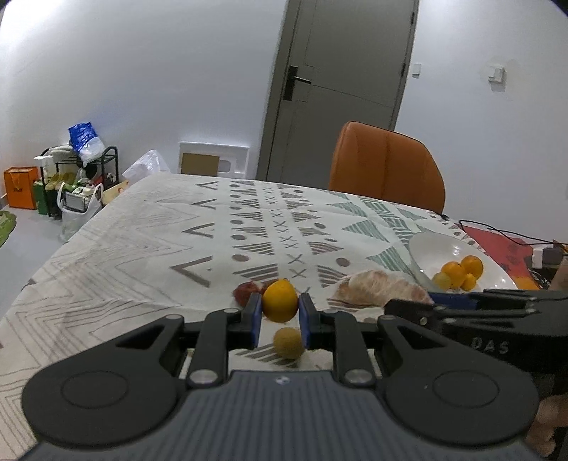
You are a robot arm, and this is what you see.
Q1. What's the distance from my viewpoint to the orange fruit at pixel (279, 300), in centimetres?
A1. 14.5 centimetres

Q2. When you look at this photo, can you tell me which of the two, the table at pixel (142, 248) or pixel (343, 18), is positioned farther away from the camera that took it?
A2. Pixel (343, 18)

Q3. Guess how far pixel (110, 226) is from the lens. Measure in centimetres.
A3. 30.0 centimetres

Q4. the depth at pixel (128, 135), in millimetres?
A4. 1471 millimetres

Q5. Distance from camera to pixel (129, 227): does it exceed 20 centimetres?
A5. Yes

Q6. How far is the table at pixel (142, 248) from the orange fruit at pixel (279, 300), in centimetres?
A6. 20.5 centimetres

